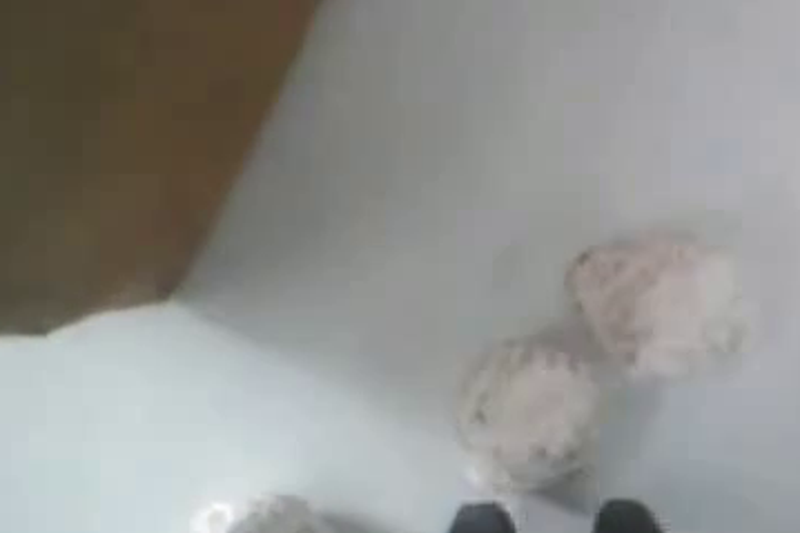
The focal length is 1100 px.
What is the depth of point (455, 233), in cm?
13.0
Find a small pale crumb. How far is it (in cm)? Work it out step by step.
Pixel: (665, 306)
Opposite edges: (588, 324), (740, 287)
Span in the image = √((740 - 588)² + (324 - 287)²) = 156 px
True span ≈ 1.8 cm
Depth = focal length · true span / span in the image = 1100 · 1.8 / 156 = 12.7 cm
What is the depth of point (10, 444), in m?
0.128
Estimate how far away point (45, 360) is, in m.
0.128
